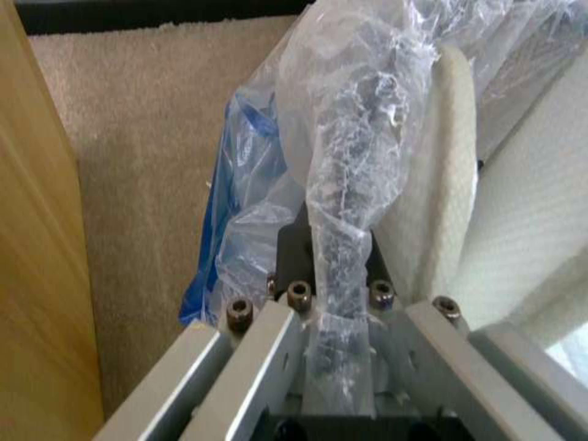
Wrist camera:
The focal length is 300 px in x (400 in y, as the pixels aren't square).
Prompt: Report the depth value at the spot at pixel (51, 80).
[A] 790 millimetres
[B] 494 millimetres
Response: B

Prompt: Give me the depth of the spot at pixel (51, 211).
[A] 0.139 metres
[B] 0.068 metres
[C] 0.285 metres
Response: C

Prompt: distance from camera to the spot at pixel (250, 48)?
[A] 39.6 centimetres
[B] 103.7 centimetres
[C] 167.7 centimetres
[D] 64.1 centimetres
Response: D

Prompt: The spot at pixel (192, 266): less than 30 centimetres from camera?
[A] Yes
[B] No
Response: B

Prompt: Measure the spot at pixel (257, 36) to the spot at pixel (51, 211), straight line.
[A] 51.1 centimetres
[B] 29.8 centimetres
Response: A

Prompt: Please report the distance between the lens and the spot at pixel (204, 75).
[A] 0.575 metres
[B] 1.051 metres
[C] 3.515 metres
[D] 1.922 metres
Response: A

